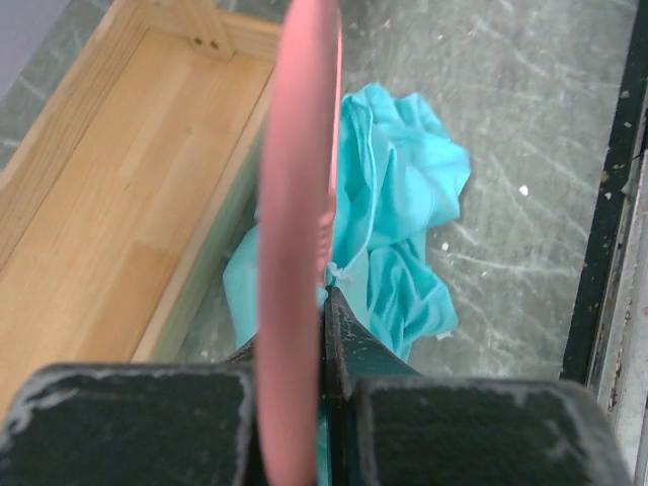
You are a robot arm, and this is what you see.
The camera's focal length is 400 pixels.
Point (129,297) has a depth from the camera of 16.0 in.
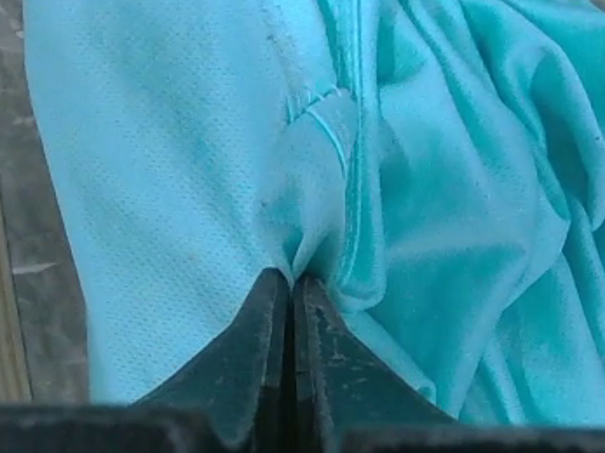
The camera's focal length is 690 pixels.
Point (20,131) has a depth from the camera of 9.7 in.
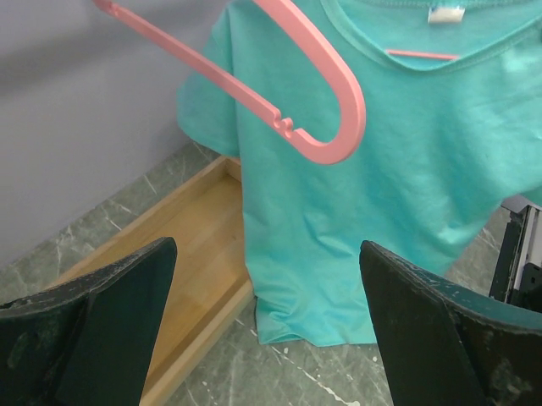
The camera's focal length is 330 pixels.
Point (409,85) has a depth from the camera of 13.1 in.
